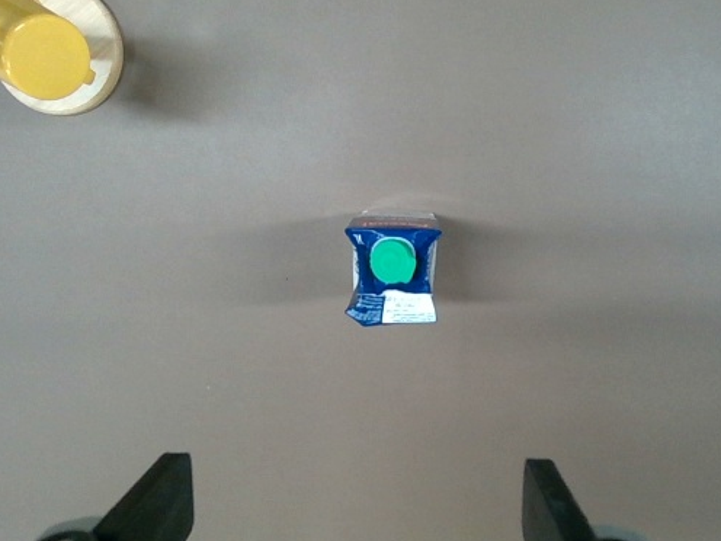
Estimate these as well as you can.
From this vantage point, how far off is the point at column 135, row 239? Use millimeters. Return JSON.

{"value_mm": 621}

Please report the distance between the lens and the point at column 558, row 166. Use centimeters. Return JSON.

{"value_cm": 57.5}

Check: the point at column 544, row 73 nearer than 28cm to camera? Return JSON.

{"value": false}

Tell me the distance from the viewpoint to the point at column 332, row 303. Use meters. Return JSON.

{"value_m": 0.616}

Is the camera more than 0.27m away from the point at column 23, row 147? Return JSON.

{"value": true}

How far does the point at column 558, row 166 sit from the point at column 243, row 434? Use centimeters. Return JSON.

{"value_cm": 45.5}

